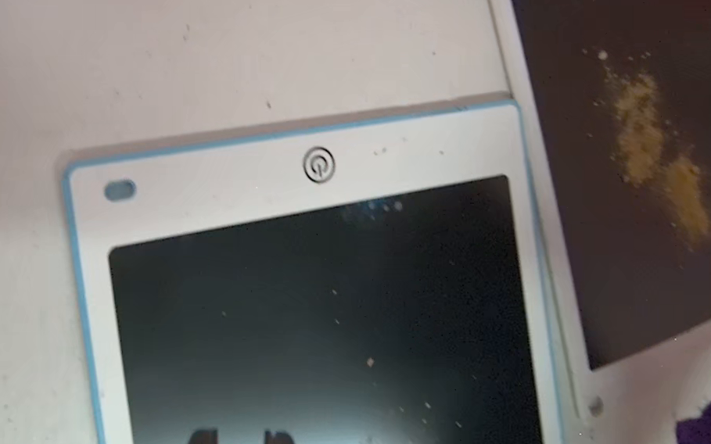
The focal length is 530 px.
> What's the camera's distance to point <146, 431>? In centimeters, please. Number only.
17.9
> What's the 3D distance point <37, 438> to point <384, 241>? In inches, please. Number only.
5.6
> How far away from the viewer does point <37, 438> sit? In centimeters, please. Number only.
16.2
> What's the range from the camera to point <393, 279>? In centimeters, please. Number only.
22.1
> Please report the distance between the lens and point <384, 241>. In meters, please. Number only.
0.218
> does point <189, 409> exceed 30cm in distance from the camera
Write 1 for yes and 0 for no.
0
